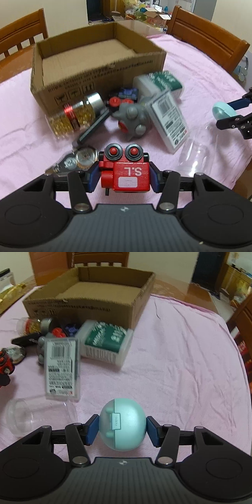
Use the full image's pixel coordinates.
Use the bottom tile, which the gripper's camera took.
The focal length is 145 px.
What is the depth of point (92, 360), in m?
0.231
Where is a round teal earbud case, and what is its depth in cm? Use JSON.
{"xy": [123, 424], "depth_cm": 13.0}
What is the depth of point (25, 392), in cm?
19.9
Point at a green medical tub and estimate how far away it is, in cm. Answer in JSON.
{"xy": [106, 343], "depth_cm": 20.1}
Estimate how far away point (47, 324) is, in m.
0.227
